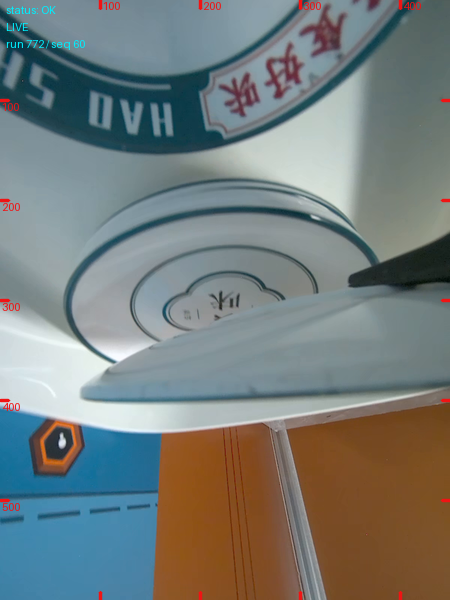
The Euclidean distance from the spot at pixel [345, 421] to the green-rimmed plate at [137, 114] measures 0.901 meters.
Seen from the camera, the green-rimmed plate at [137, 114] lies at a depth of 0.101 meters.
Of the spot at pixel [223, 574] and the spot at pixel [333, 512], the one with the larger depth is the spot at pixel [333, 512].
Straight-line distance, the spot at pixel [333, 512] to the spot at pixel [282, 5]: 0.932 meters.
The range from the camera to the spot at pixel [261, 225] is 0.129 meters.
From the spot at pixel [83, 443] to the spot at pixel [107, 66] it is 0.251 meters.
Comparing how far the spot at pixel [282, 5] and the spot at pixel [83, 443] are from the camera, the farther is the spot at pixel [83, 443].
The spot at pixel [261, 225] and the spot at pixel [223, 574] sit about 0.460 meters from each other.
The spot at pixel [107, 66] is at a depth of 0.093 meters.
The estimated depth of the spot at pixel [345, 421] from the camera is 0.784 meters.
